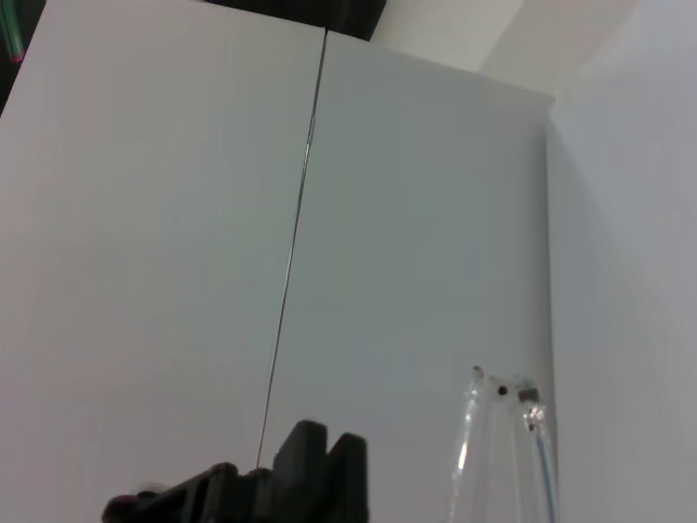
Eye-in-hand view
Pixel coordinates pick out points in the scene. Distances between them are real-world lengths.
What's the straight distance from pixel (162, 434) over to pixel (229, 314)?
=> 15.7cm
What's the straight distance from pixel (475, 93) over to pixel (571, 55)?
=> 35.4cm
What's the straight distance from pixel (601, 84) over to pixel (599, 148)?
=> 9.4cm
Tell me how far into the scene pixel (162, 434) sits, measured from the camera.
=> 75.0cm
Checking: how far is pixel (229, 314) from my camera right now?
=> 81.1cm
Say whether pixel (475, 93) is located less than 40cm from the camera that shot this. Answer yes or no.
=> no
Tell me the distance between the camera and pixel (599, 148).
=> 83.7cm
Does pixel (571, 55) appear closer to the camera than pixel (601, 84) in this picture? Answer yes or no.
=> no
